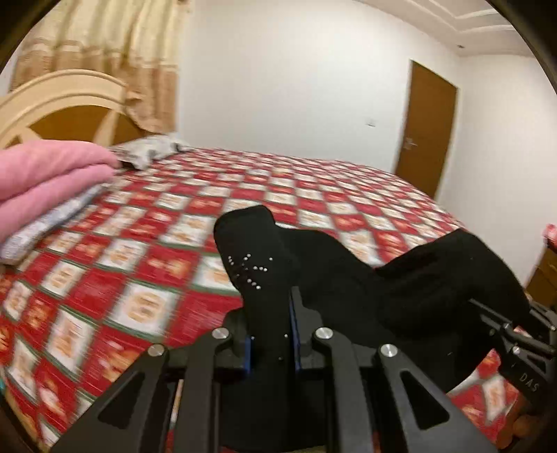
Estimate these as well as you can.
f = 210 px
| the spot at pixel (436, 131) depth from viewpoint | 180 cm. |
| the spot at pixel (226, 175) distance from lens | 75 cm. |
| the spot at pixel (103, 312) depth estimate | 20 cm. |
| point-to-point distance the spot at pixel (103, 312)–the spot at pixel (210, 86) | 216 cm. |
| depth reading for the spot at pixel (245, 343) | 8 cm. |
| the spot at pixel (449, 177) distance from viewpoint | 201 cm. |
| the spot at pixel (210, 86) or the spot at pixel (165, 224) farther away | The spot at pixel (210, 86). |
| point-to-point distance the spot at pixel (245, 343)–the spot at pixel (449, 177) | 311 cm. |
